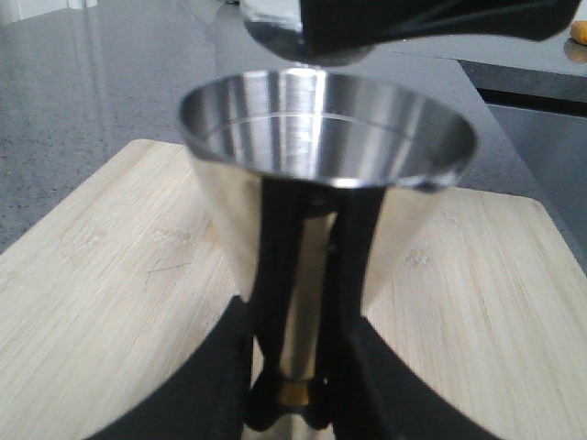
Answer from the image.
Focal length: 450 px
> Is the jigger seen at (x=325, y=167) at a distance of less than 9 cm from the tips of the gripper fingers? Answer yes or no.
yes
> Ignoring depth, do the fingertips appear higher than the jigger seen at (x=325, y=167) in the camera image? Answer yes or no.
no
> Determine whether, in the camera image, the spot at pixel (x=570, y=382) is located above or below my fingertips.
below
